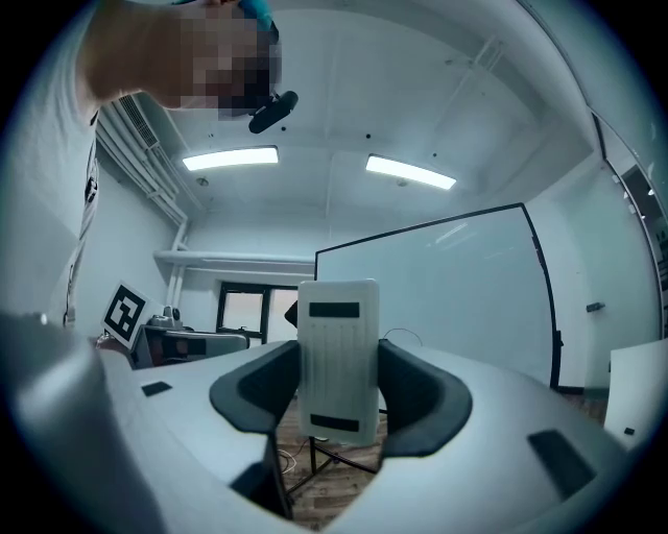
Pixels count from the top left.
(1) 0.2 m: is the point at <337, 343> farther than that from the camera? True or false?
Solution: False.
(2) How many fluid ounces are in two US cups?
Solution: Two US cups contain 16 US fluid ounces.
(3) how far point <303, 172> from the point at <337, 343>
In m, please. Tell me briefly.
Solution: 2.5 m or so.
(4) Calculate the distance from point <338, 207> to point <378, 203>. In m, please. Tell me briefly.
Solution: Roughly 0.7 m.
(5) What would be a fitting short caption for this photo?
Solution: Gripper holding a pale object indoors
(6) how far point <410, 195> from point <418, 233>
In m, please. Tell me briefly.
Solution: Somewhere around 2.4 m.
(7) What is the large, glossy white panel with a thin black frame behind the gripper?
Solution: It is a whiteboard.
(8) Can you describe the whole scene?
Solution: A wide-angle view shows a gripper with two dark jaws holding a pale, upright rectangular object in a white-walled room. A large whiteboard stands behind it, with ceiling lights overhead and a window at the back. A person with a blurred-out face leans in at the upper left.
